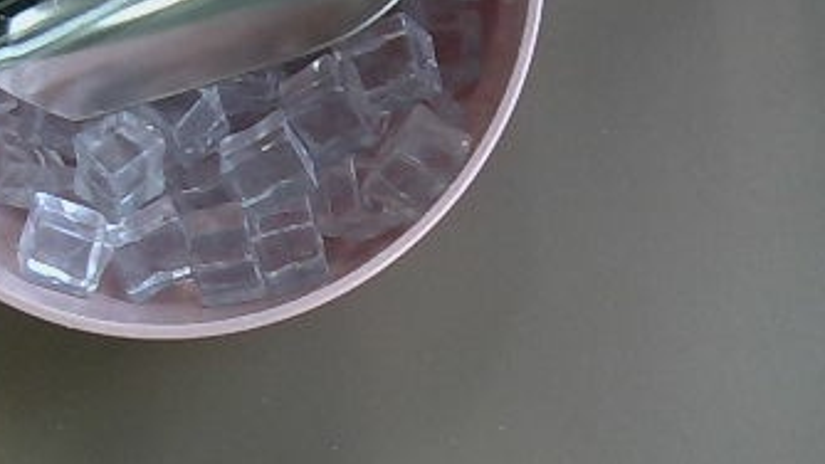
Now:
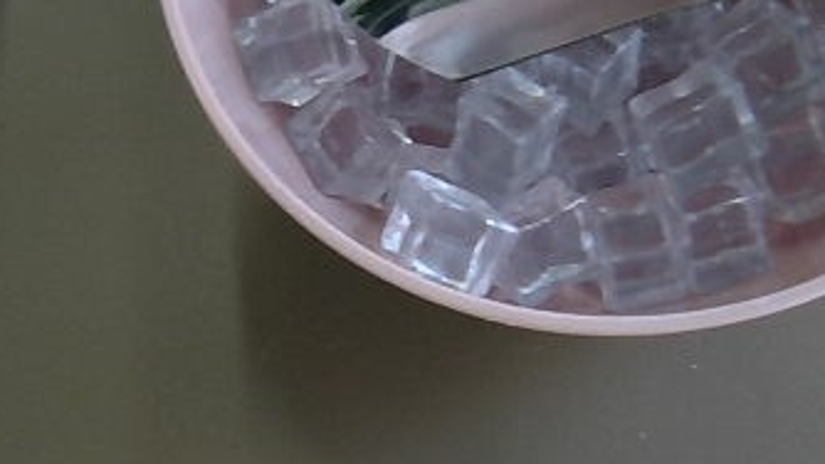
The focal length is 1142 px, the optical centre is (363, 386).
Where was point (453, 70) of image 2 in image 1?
[71, 113]
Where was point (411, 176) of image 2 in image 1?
[37, 196]
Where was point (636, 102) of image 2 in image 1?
[225, 141]
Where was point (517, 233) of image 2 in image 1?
[129, 242]
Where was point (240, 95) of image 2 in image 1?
out of view
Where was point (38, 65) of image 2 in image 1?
out of view
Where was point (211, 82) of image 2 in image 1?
out of view
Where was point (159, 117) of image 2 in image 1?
out of view
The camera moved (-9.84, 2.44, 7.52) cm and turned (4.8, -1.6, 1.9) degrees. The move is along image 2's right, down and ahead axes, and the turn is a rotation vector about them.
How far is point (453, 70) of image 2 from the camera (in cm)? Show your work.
Match in image 1: (71, 113)
Lens distortion: small
With the camera's turn undone = (71, 113) rotated by (-4.8, 1.6, -1.9) degrees = (102, 223)
Disparity in x = 102 - 453 = -351 px
Pixels from centre = 102 - 363 = -261 px
Depth = (focal length × move right - pixels from centre × move ahead) / disparity = (1142 × (-9.84) - (-261) × 7.52) / (-351) = (-11237.28 - (-1962.72)) / (-351) = -9274.56 / (-351) = 26.4 cm
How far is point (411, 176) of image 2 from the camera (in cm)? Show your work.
Match in image 1: (37, 196)
Lens distortion: small
With the camera's turn undone = (37, 196) rotated by (-4.8, 1.6, -1.9) degrees = (70, 304)
Disparity in x = 70 - 411 = -341 px
Pixels from centre = 70 - 363 = -293 px
Depth = (focal length × move right - pixels from centre × move ahead) / disparity = (1142 × (-9.84) - (-293) × 7.52) / (-341) = (-11237.28 - (-2203.36)) / (-341) = -9033.92 / (-341) = 26.5 cm
